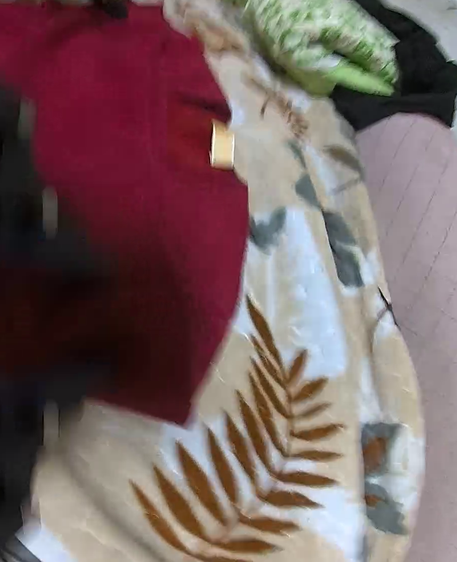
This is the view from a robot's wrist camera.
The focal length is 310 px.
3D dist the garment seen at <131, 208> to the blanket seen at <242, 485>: 172 millimetres.
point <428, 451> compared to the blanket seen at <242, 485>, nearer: The blanket seen at <242, 485>.
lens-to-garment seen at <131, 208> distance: 164 millimetres.
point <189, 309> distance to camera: 167 millimetres.
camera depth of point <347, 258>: 302 millimetres.
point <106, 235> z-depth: 150 millimetres.
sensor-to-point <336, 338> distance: 205 millimetres.
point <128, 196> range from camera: 165 millimetres.
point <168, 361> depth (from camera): 150 millimetres.
